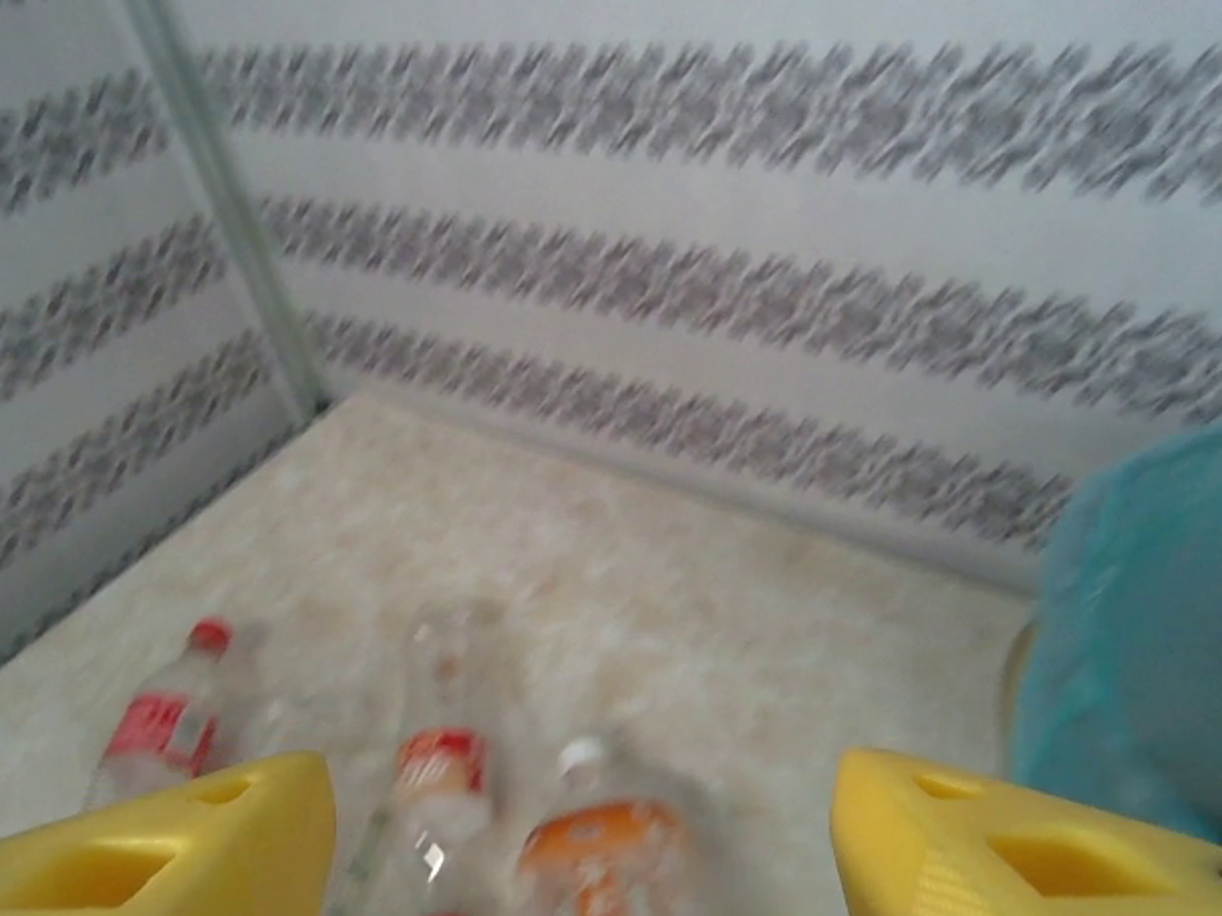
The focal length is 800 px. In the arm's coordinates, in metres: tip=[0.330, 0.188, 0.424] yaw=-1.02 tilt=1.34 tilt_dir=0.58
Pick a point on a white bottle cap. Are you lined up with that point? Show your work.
White bottle cap: pixel (588, 749)
Going straight down, the gripper lands: below the picture
Offset right in the picture ≈ -0.037 m
Offset up in the picture ≈ 0.234 m
Picture right, in the arm's axes = (cos(yaw), sin(yaw)) = (cos(-1.02), sin(-1.02)) = (0.523, -0.852)
Picture up, in the arm's axes = (-sin(yaw), cos(yaw)) = (0.852, 0.523)
Move = offset right × picture right + offset up × picture up = -0.037 × (0.523, -0.852) + 0.234 × (0.852, 0.523) = (0.180, 0.154) m
Goal = tip + move = (0.330, 0.188) + (0.180, 0.154) = (0.510, 0.342) m
Length of the move = √(0.180² + 0.154²) = 0.237 m
Lined up (within 0.02 m)? 0.237 ≥ 0.02, so no
